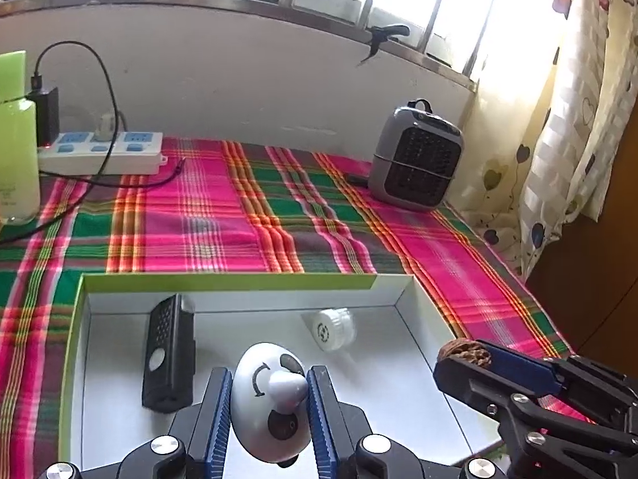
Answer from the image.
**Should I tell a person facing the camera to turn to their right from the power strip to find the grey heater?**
no

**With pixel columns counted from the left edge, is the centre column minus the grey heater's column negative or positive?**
negative

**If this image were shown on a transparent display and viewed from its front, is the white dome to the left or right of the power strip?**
right

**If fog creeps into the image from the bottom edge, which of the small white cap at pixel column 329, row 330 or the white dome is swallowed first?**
the white dome

